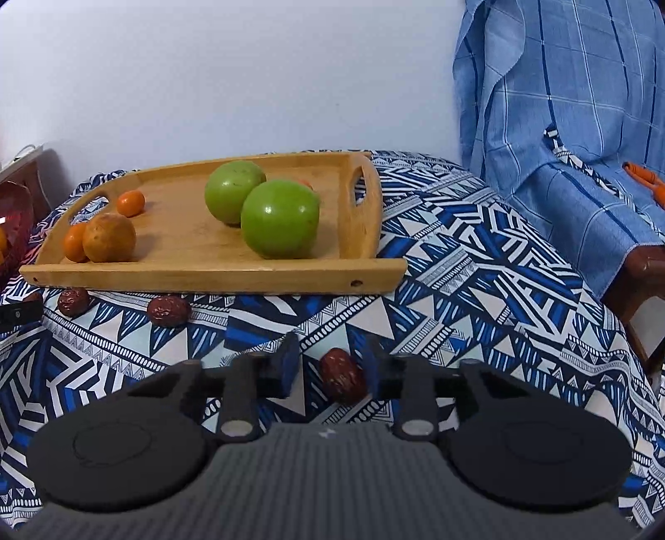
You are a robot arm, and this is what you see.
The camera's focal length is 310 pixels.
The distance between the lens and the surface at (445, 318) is 19.4 cm.
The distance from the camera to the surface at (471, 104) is 50.6 cm.
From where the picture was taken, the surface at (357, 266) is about 19.2 cm away.
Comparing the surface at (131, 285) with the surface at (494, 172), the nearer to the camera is the surface at (131, 285).
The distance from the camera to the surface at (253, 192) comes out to 20.6 cm.
